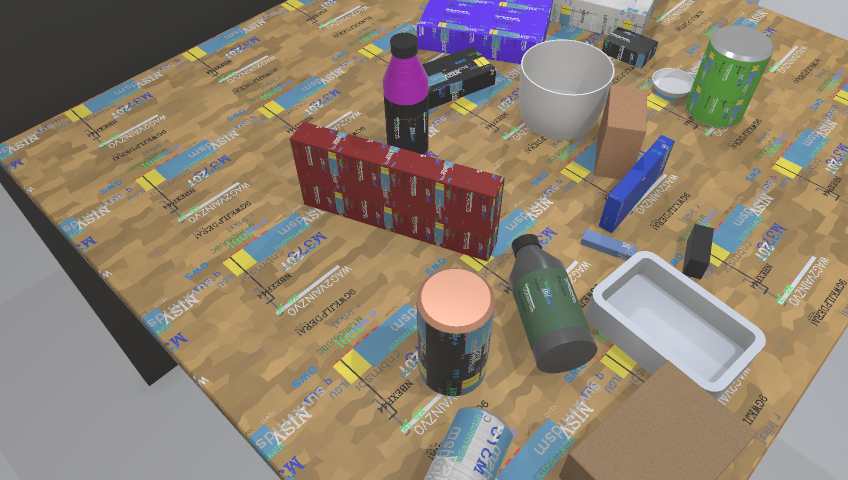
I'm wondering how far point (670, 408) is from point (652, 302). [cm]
14.8 centimetres
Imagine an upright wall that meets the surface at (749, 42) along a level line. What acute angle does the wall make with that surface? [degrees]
90 degrees
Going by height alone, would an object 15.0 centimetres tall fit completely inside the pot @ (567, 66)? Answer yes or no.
No
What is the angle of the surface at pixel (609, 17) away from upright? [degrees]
0 degrees
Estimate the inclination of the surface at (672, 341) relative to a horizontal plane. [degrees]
0 degrees
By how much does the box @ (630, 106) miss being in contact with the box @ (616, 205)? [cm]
0.7 centimetres
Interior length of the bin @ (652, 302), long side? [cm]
13.0 centimetres
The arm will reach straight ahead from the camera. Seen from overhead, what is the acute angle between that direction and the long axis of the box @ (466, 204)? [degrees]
67 degrees
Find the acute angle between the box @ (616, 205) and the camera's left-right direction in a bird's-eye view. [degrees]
51 degrees
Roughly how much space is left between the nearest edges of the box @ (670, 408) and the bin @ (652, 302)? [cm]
1.1 centimetres
